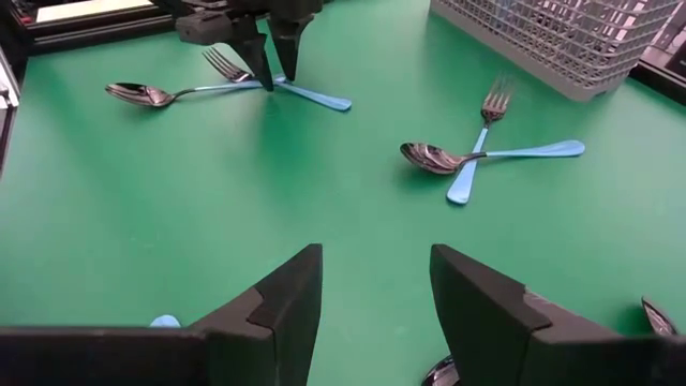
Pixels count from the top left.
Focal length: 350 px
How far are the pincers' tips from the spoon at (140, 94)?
38 centimetres
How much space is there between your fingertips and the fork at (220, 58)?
44 centimetres
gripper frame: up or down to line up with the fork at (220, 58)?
up
